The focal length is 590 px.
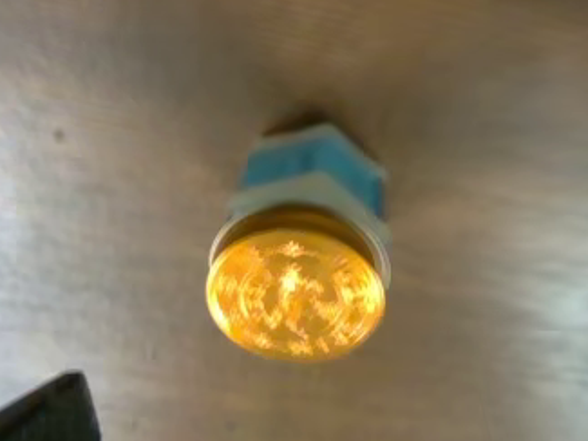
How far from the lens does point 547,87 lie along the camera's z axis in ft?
0.495

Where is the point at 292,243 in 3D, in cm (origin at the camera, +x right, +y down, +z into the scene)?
(0.0, 0.5, 12.7)

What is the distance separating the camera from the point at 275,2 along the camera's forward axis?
0.150 metres

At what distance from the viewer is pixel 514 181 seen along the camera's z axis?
0.167m

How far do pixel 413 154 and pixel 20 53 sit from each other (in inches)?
4.41

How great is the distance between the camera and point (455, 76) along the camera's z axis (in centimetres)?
15.3

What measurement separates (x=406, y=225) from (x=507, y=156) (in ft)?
0.122

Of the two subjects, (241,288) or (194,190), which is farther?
(194,190)

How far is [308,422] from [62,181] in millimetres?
127

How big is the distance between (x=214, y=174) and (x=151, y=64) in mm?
36

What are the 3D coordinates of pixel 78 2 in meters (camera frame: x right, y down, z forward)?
(-0.056, -0.057, 0.158)

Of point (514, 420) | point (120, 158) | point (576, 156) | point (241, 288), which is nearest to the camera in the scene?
point (241, 288)

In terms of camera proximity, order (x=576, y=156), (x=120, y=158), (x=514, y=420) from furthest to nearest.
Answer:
1. (x=514, y=420)
2. (x=120, y=158)
3. (x=576, y=156)

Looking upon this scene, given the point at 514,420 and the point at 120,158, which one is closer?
the point at 120,158

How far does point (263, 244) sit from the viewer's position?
0.128 m

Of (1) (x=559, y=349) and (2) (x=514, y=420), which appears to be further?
(2) (x=514, y=420)

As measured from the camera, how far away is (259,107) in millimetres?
166

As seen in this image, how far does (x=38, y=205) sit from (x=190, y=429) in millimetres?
109

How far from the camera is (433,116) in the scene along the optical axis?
0.160 m

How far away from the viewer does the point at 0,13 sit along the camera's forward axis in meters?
0.162

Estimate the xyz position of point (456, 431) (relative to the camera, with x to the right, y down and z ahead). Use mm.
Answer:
(64, 83, 228)

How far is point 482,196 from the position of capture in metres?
0.171

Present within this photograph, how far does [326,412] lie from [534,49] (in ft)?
0.506
